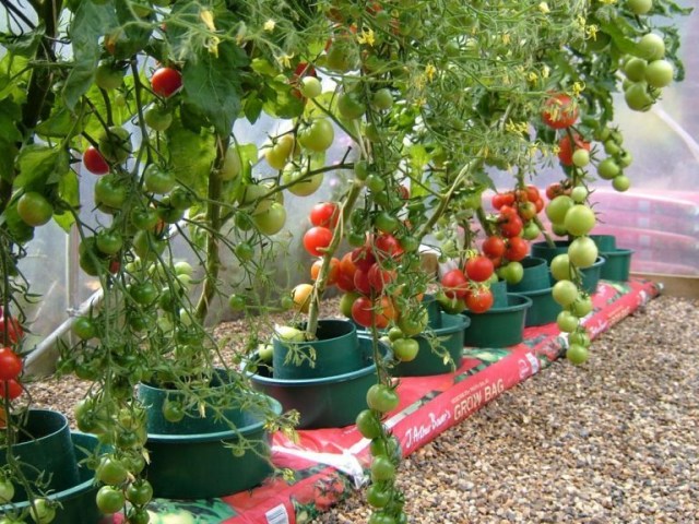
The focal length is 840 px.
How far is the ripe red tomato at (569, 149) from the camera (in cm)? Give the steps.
Edges: (569, 134), (569, 166)
True span ≈ 7.1 cm
Apparent span = 166 - 134 = 32 px
Depth = focal length * true span / apparent span = 840 * 7.1 / 32 = 186.4 cm
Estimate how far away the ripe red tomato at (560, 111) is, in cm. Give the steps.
Edges: (541, 113), (578, 113)
True span ≈ 6.6 cm
Apparent span = 578 - 541 = 37 px
Depth = focal length * true span / apparent span = 840 * 6.6 / 37 = 149.8 cm
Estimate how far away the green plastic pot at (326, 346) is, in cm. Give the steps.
Edges: (272, 356), (360, 342)
True span ≈ 15.6 cm
Apparent span = sqrt((360 - 272)^2 + (356 - 342)^2) = 89 px
Depth = focal length * true span / apparent span = 840 * 15.6 / 89 = 147.2 cm
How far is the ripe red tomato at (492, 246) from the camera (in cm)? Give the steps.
Edges: (493, 235), (493, 260)
True span ≈ 6.1 cm
Apparent span = 260 - 235 = 25 px
Depth = focal length * true span / apparent span = 840 * 6.1 / 25 = 205.0 cm
